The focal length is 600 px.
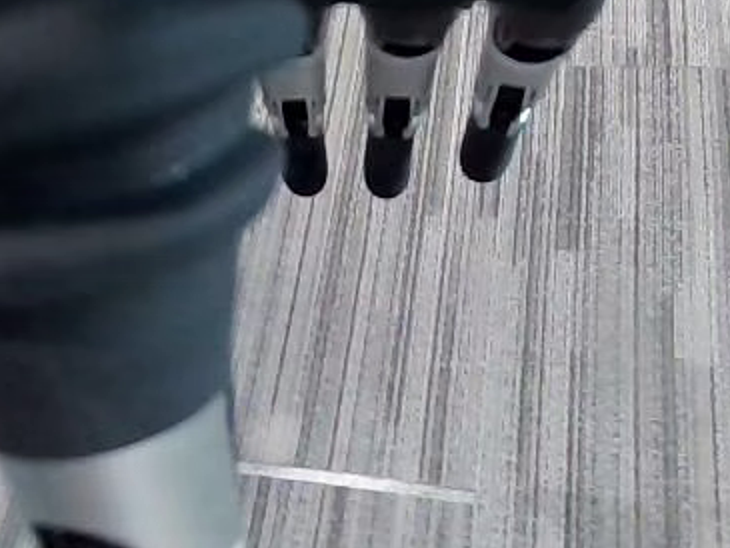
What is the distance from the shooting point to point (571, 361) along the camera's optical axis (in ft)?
1.763

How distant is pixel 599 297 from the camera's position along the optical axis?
560mm

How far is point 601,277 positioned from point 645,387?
0.360 ft

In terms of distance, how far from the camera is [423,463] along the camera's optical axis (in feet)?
1.706

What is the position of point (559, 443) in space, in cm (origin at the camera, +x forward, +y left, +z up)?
(50.9, -16.5, -14.4)

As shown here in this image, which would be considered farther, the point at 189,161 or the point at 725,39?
the point at 725,39

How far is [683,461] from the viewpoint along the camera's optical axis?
1.595ft

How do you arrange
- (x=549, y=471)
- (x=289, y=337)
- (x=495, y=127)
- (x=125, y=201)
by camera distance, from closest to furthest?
(x=125, y=201)
(x=495, y=127)
(x=549, y=471)
(x=289, y=337)

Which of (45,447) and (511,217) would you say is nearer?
(45,447)

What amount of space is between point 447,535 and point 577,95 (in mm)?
476

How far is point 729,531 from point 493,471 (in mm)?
185

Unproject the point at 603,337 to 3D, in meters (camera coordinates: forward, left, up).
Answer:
(0.542, -0.216, -0.057)

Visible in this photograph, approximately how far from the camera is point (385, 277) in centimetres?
60.4

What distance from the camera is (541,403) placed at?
1.723 ft

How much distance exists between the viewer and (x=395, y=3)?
6.2cm

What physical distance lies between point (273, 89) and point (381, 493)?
1.493 ft

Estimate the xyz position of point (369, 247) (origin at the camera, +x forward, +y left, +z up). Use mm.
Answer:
(621, -4, 28)

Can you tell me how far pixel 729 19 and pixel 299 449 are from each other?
2.157ft

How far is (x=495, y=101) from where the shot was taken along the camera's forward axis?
0.132 meters

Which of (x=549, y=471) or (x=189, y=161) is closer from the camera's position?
(x=189, y=161)

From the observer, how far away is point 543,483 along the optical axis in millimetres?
497

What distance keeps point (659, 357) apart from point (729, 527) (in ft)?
0.469

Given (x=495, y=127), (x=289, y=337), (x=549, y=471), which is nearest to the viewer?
(x=495, y=127)
